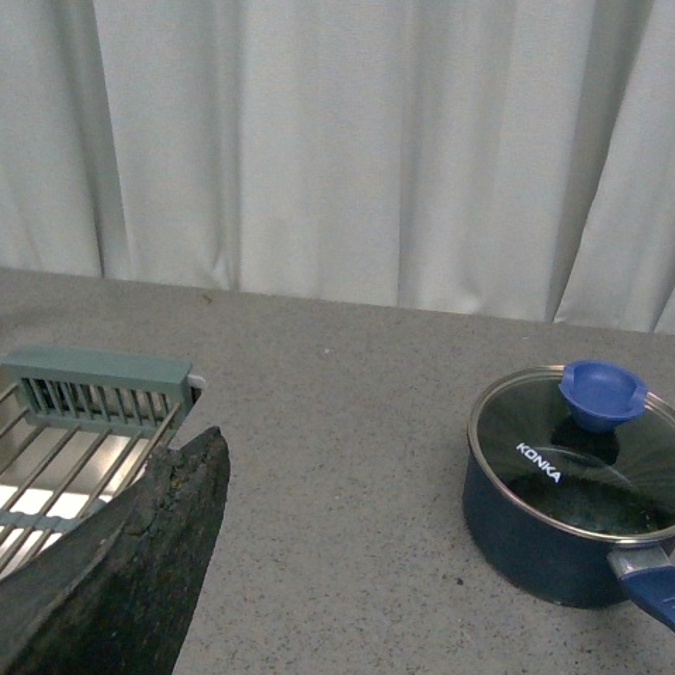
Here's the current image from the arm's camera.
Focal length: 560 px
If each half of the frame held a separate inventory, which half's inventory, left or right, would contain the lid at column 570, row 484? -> right
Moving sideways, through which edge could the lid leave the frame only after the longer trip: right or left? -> left
